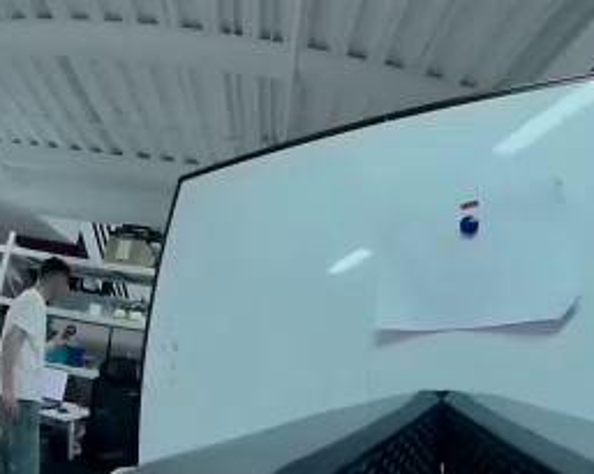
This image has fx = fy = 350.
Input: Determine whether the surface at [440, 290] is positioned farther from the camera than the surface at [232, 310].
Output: nope
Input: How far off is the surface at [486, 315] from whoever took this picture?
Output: 0.400 meters
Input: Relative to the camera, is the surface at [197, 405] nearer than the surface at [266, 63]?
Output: yep
